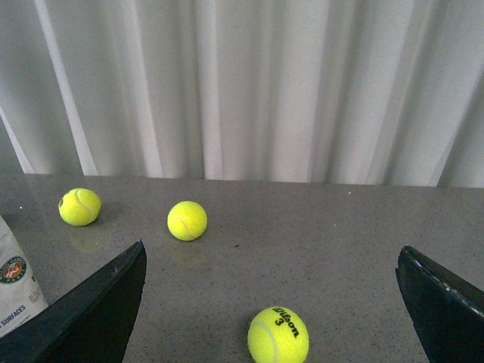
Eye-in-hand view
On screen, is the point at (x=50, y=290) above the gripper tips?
no
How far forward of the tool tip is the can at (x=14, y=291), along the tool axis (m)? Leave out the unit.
0.134
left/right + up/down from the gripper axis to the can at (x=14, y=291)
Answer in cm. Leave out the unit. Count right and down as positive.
[-24.2, 17.8]
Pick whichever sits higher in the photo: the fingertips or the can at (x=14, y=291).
the fingertips
